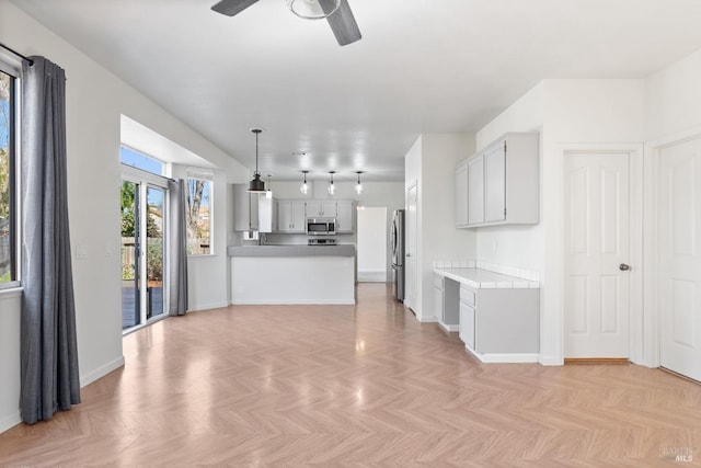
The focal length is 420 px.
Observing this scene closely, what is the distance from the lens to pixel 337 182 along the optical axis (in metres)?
10.4

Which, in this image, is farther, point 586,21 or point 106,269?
point 106,269

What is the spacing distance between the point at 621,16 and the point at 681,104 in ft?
4.06

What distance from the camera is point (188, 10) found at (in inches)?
107

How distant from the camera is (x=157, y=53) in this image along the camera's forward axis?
3.33 m

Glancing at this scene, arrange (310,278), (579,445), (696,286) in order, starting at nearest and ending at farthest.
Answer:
(579,445)
(696,286)
(310,278)

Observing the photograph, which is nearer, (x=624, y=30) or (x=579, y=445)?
(x=579, y=445)

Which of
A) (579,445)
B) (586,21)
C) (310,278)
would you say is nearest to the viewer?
(579,445)

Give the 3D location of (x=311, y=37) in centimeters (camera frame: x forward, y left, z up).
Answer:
(307, 29, 144)

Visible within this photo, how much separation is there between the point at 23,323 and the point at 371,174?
7.41 meters

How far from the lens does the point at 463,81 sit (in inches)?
156

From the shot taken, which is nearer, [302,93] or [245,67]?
[245,67]

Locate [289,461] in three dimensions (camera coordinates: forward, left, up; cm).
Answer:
(224, 32, -122)

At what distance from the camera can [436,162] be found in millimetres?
5875

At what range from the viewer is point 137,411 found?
2.88m

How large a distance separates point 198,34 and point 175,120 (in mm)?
2367

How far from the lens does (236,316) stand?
641 cm

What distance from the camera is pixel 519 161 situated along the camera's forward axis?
4.07 meters

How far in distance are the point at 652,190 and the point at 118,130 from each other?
4952mm

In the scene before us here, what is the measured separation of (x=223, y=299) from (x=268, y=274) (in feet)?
2.87

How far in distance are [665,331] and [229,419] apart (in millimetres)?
3797

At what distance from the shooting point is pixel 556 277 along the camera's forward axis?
3.91 m

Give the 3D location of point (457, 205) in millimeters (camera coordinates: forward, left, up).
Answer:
(5707, -1454, 388)
